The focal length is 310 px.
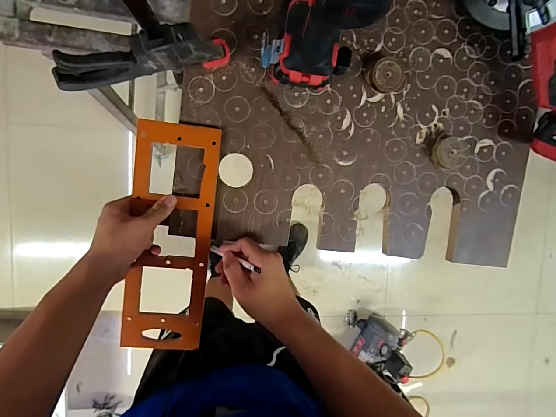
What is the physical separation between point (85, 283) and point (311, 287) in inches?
45.66

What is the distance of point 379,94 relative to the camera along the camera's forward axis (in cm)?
45.2

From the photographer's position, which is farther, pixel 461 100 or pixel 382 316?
pixel 382 316

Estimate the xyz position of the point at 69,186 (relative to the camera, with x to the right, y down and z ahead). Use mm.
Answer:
(-967, -103, 1461)

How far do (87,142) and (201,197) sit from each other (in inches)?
51.96

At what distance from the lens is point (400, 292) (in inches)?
60.63

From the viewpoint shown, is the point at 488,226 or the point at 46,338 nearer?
the point at 46,338

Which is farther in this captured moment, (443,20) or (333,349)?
(443,20)

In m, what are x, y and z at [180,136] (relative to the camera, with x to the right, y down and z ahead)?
(-0.133, -0.098, 0.426)

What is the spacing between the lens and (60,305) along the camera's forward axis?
32.8 cm

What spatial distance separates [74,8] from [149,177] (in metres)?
0.244

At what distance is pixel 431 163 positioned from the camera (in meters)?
0.474

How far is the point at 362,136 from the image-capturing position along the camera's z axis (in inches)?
18.08

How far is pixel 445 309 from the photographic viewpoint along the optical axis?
1.605 m

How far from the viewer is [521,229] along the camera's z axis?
161.3 cm

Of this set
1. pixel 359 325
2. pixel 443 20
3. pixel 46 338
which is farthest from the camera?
pixel 359 325

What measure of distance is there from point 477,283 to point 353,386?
1.540m

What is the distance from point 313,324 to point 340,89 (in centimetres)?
32.2

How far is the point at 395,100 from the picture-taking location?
457 millimetres

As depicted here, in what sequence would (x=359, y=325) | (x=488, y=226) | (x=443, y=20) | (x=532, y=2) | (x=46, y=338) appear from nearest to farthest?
(x=46, y=338), (x=532, y=2), (x=443, y=20), (x=488, y=226), (x=359, y=325)

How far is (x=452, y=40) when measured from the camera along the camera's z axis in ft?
1.492

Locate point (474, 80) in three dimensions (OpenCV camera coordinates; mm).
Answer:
(298, -195, 467)

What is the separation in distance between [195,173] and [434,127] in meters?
0.363
